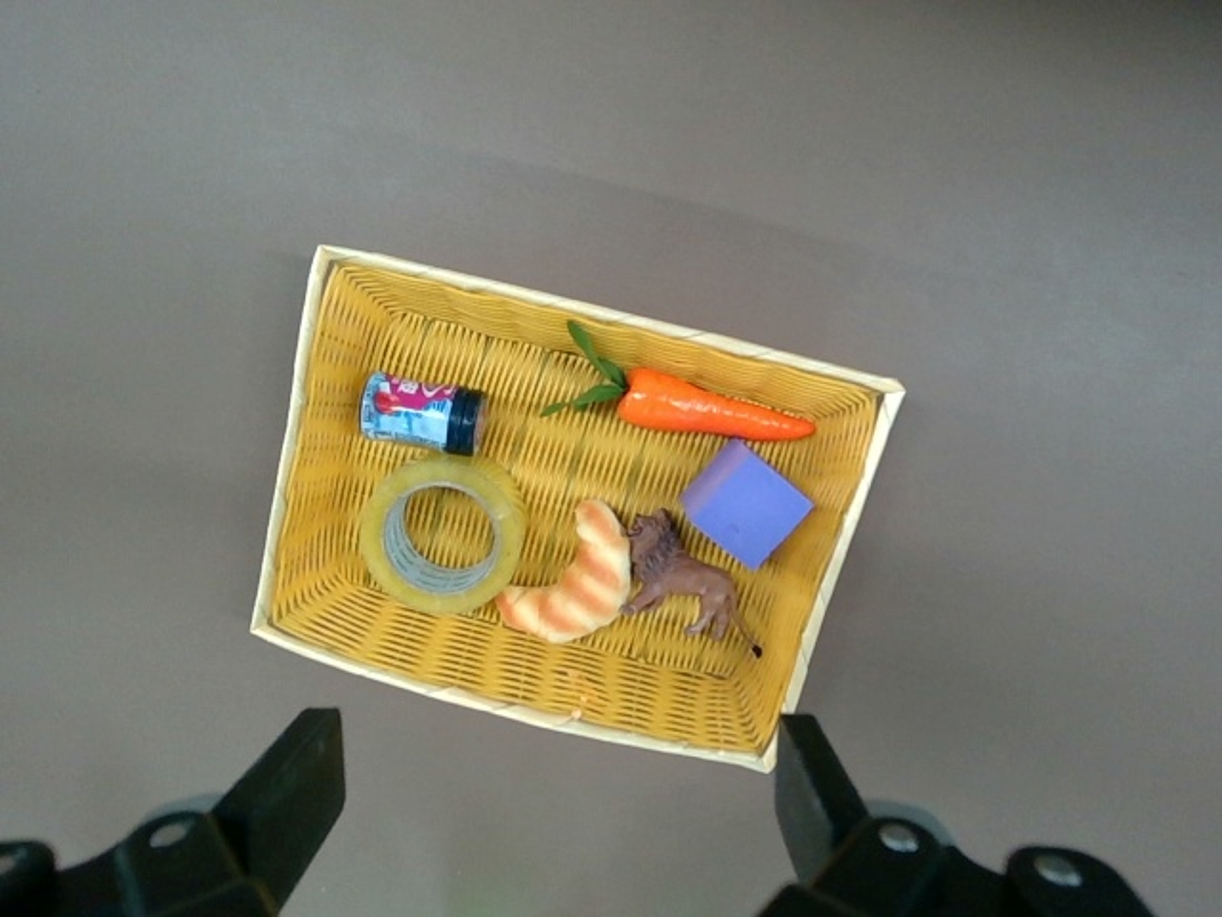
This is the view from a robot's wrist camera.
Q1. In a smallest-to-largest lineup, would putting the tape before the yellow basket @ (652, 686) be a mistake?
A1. no

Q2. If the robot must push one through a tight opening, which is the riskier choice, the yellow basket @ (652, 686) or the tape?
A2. the yellow basket

